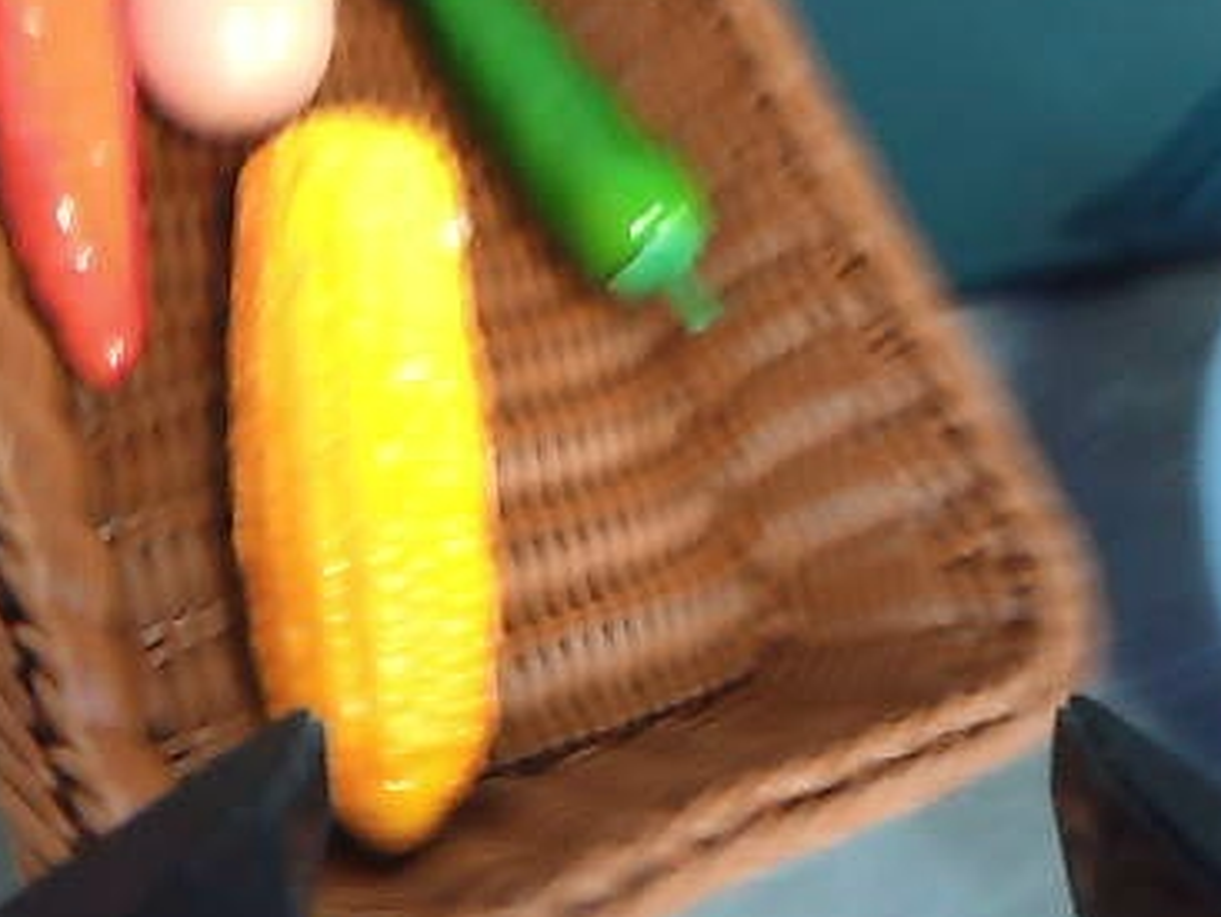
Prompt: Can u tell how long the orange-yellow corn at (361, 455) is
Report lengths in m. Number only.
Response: 0.135

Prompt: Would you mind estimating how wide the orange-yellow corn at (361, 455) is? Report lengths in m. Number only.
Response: 0.044

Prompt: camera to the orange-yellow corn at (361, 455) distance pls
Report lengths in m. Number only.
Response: 0.260

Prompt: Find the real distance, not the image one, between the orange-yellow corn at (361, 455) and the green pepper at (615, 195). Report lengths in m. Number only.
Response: 0.092

